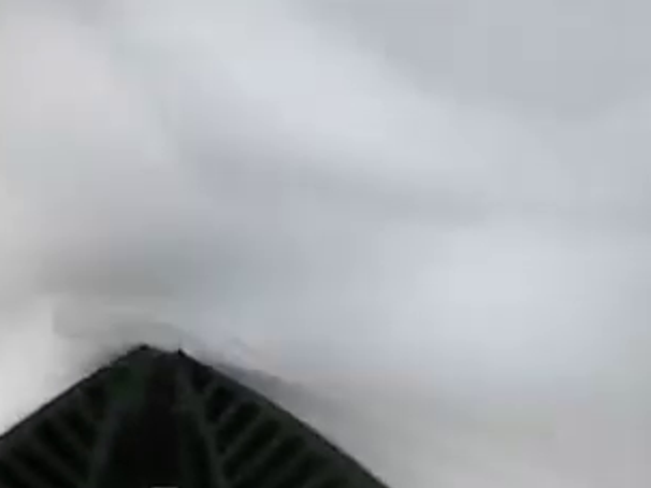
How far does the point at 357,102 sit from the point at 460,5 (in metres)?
0.015

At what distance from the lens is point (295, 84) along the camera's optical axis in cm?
10.9

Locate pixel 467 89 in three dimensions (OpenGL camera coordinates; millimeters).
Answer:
(16, 17, -111)

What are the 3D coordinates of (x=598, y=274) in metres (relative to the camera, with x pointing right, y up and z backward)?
(0.033, -0.004, -0.122)

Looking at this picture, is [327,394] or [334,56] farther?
[327,394]

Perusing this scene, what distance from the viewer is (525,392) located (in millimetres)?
129

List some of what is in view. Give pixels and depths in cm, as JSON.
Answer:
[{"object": "white shirt", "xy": [420, 76], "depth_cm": 11.0}]

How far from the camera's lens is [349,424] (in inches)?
5.14

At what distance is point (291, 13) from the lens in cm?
10.6

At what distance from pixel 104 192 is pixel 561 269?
56 mm

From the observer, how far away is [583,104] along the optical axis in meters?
0.112

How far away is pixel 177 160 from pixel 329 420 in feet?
0.136

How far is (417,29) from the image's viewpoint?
0.107 meters

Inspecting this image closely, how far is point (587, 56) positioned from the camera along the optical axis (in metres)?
0.110

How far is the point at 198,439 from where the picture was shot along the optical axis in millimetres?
112

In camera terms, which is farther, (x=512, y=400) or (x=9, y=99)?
(x=512, y=400)

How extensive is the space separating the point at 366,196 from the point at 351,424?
3.3 cm
